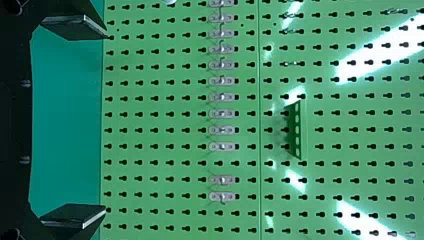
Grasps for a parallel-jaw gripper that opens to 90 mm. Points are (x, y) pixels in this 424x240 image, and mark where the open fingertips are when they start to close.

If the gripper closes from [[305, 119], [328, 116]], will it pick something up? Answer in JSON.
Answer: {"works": false, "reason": "finger_hits_object"}

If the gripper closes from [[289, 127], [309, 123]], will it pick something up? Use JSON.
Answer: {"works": true}

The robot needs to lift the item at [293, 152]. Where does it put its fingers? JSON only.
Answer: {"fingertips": [[288, 126], [310, 129]]}

